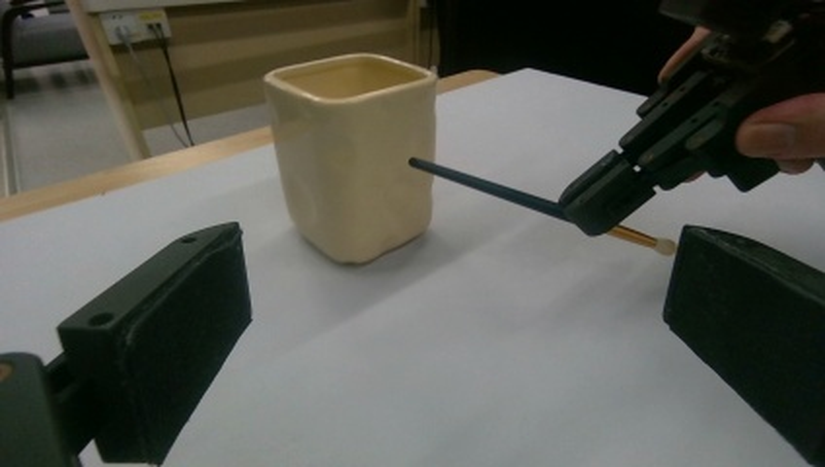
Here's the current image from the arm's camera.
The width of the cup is 9.7 centimetres.
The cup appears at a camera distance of 21.2 centimetres.
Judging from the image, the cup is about 14.0 centimetres long.
